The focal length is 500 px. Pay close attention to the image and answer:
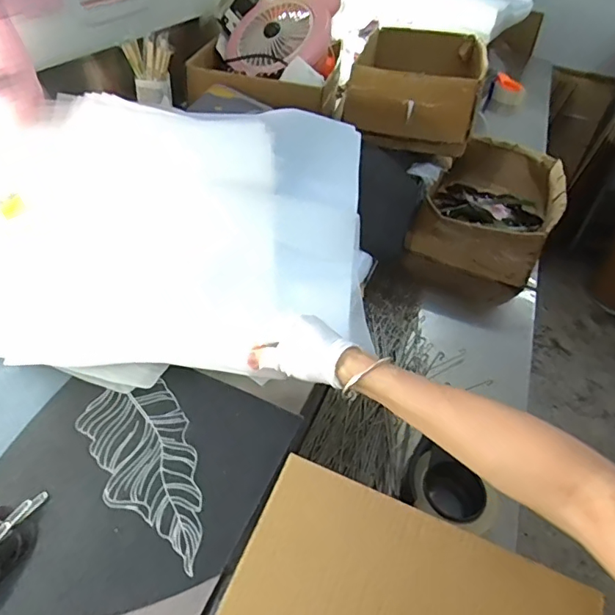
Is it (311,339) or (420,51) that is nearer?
(311,339)

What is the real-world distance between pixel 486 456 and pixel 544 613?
0.453ft

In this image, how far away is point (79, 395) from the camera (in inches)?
21.53

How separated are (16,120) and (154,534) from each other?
64.3 cm

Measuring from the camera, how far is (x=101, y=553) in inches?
16.83

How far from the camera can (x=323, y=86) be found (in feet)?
3.343

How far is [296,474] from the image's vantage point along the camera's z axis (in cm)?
47.6

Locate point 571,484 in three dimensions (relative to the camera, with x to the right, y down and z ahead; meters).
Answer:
(0.195, 0.131, 0.368)

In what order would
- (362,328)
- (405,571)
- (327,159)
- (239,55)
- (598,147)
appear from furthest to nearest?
(598,147)
(239,55)
(327,159)
(362,328)
(405,571)

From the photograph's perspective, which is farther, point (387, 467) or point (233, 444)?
point (387, 467)

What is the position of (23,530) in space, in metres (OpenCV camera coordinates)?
(-0.246, 0.193, 0.431)

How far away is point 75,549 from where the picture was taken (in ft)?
1.401

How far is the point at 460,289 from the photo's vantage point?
42.68 inches

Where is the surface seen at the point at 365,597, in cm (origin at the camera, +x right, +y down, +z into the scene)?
(4.9, 24.8, 42.7)

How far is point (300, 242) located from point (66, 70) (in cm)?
65.1

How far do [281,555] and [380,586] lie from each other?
0.089 m

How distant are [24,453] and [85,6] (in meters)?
0.766

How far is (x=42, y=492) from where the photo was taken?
45.8 cm

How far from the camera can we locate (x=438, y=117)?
969mm

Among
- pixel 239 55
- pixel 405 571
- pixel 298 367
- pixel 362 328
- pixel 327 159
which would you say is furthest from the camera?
pixel 239 55

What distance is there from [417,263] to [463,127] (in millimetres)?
295

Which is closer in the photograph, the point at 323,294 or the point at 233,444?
the point at 233,444

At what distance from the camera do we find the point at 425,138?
0.983 meters
